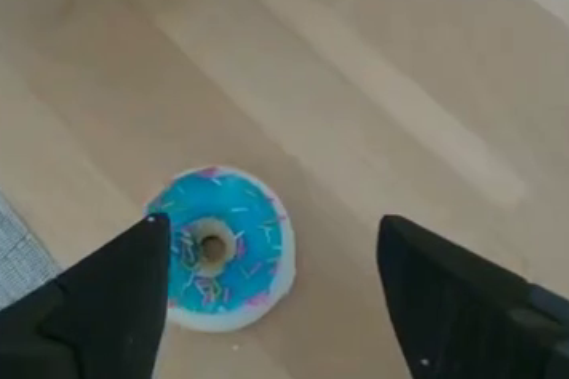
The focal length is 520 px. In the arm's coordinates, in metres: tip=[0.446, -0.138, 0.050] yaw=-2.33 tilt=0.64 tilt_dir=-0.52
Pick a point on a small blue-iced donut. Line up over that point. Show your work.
Small blue-iced donut: pixel (216, 259)
Going straight down, the gripper lands at: (294, 266)
Error right in the image ≈ -0.023 m
Error up in the image ≈ 0.003 m
Image right, in the arm's axes = (cos(yaw), sin(yaw)) = (cos(-2.33), sin(-2.33)) = (-0.688, -0.725)
Image up, in the arm's axes = (-sin(yaw), cos(yaw)) = (0.725, -0.688)
Move = error right * image right + error up * image up = -0.023 * (-0.688, -0.725) + 0.003 * (0.725, -0.688) = (0.018, 0.015) m
Target = tip + move = (0.446, -0.138) + (0.018, 0.015) = (0.464, -0.123) m
Distance to move = sqrt(0.018^2 + 0.015^2) = 0.023 m
Already lined up (within 0.02 m)? 0.023 >= 0.02, so no
